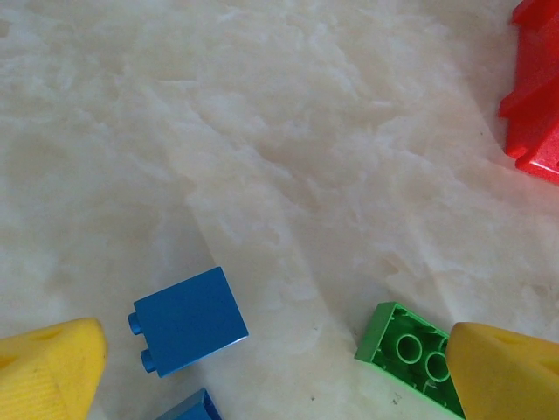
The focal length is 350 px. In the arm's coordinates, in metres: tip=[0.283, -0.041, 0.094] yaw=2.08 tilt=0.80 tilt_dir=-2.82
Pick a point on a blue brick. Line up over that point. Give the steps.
Blue brick: at (188, 319)
Going straight down, the gripper lands at: (252, 335)
Offset right in the image ≈ -0.027 m
Offset up in the image ≈ 0.006 m
Image right, in the arm's axes = (cos(yaw), sin(yaw)) = (cos(2.08), sin(2.08)) = (-0.487, 0.873)
Image up, in the arm's axes = (-sin(yaw), cos(yaw)) = (-0.873, -0.487)
Move = offset right × image right + offset up × image up = -0.027 × (-0.487, 0.873) + 0.006 × (-0.873, -0.487) = (0.008, -0.026) m
New position = tip + move = (0.283, -0.041) + (0.008, -0.026) = (0.291, -0.067) m
Length of the move = √(0.008² + (-0.026)²) = 0.027 m
Lined up before moving (within 0.02 m)? 0.027 ≥ 0.02, so no
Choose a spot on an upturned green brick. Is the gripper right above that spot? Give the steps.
Upturned green brick: at (406, 351)
Going straight down, the gripper lands at: (252, 335)
Offset right in the image ≈ 0.076 m
Offset up in the image ≈ -0.007 m
Image right, in the arm's axes = (cos(yaw), sin(yaw)) = (cos(2.08), sin(2.08)) = (-0.487, 0.873)
Image up, in the arm's axes = (-sin(yaw), cos(yaw)) = (-0.873, -0.487)
Move = offset right × image right + offset up × image up = 0.076 × (-0.487, 0.873) + (-0.007) × (-0.873, -0.487) = (-0.031, 0.070) m
New position = tip + move = (0.283, -0.041) + (-0.031, 0.070) = (0.252, 0.029) m
Length of the move = √((-0.031)² + 0.070²) = 0.077 m
Lined up (within 0.02 m)? 0.077 ≥ 0.02, so no
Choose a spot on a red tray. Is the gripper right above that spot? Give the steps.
Red tray: at (534, 97)
Going straight down, the gripper lands at: (252, 335)
Offset right in the image ≈ 0.167 m
Offset up in the image ≈ 0.136 m
Image right, in the arm's axes = (cos(yaw), sin(yaw)) = (cos(2.08), sin(2.08)) = (-0.487, 0.873)
Image up, in the arm's axes = (-sin(yaw), cos(yaw)) = (-0.873, -0.487)
Move = offset right × image right + offset up × image up = 0.167 × (-0.487, 0.873) + 0.136 × (-0.873, -0.487) = (-0.200, 0.080) m
New position = tip + move = (0.283, -0.041) + (-0.200, 0.080) = (0.083, 0.039) m
Length of the move = √((-0.200)² + 0.080²) = 0.215 m
Lined up (within 0.02 m)? 0.215 ≥ 0.02, so no
